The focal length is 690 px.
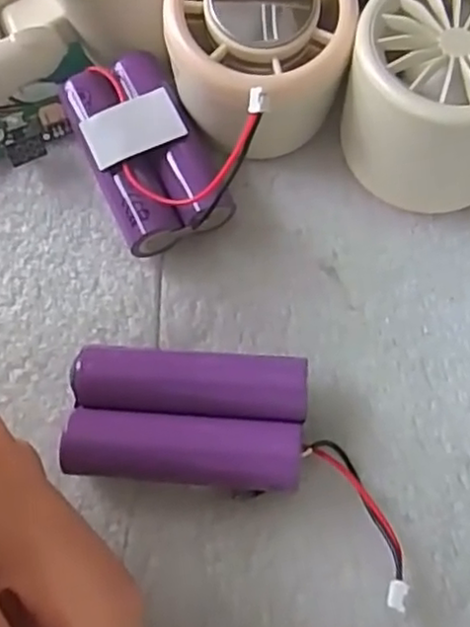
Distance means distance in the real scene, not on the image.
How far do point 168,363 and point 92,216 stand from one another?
6.2cm

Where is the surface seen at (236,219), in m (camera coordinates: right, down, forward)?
(0.001, -0.031, 0.225)

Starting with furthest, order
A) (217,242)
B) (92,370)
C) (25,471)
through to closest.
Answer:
(217,242), (92,370), (25,471)

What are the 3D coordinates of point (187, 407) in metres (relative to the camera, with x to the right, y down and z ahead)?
(-0.013, 0.026, 0.198)

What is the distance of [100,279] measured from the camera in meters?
0.22

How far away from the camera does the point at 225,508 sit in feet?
0.67

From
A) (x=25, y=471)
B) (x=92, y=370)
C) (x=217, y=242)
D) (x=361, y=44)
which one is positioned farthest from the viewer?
(x=217, y=242)

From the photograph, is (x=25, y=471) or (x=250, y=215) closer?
(x=25, y=471)

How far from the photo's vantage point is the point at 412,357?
21.1 centimetres

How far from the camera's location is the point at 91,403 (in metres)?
0.20

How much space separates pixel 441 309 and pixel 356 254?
3.2cm

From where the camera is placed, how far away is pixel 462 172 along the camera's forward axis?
18.9 centimetres

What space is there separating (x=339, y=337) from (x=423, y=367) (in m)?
0.03

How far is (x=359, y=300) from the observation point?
21.7 centimetres

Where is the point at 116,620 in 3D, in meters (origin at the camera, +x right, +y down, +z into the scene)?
(-0.025, 0.065, 0.157)

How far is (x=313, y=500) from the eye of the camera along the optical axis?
0.662 ft

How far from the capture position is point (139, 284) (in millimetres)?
221

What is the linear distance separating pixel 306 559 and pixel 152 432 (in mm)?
55

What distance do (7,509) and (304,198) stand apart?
131 mm

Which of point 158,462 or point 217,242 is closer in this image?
point 158,462

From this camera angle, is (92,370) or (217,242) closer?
(92,370)

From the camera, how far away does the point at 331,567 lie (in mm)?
196

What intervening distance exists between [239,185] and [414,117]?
0.07 meters
